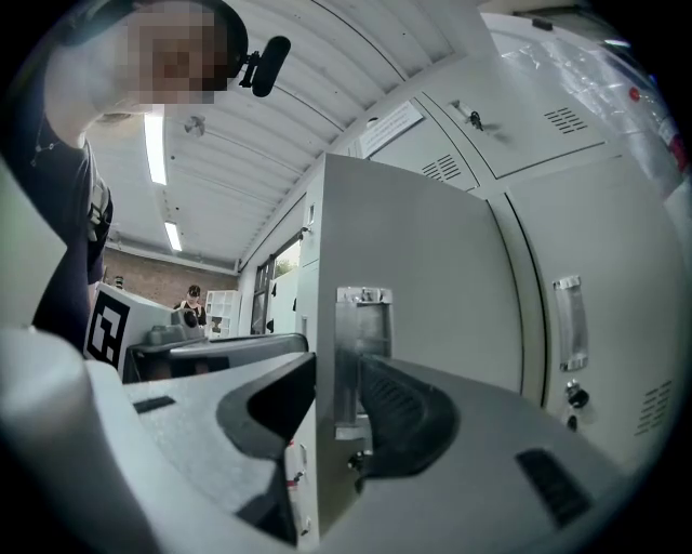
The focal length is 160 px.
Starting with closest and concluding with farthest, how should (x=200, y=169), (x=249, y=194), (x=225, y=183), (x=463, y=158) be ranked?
1. (x=463, y=158)
2. (x=200, y=169)
3. (x=225, y=183)
4. (x=249, y=194)

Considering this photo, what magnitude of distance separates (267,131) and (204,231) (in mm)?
2462

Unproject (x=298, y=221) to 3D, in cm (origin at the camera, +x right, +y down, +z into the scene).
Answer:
(-57.9, -79.6, 225.9)

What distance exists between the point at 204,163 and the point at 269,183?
84.9cm

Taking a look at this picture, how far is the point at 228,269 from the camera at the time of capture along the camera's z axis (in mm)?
3871

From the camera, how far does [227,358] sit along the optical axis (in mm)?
90

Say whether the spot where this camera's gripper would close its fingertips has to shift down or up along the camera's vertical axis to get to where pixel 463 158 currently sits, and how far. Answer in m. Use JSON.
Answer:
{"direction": "up", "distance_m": 0.272}

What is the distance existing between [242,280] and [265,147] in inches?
126.88

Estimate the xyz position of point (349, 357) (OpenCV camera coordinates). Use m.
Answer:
(0.007, 0.054, 0.103)

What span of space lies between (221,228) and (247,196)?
1141 mm

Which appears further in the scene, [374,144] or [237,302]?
[237,302]

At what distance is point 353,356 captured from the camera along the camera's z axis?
103 mm

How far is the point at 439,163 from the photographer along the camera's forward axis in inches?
10.18

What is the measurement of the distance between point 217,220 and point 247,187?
1063 mm

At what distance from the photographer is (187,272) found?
3.33 metres

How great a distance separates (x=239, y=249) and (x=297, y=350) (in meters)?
4.14

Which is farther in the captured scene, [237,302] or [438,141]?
[237,302]

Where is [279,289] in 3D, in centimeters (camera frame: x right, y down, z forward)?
(-101.7, 22.3, 269.6)

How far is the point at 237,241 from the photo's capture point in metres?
3.15

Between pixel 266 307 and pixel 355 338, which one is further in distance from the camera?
pixel 266 307

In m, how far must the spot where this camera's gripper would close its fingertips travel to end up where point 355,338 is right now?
0.02

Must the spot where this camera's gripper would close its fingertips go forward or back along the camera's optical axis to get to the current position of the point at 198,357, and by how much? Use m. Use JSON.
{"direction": "back", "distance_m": 0.027}

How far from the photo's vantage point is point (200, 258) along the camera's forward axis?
3.46 metres

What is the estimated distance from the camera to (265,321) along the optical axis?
9.442 feet

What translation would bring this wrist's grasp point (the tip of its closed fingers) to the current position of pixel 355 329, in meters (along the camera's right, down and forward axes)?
(0.018, -0.017, 0.002)

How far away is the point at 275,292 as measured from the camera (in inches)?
111.06

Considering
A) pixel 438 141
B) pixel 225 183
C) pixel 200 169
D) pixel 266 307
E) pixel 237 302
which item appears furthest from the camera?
pixel 237 302
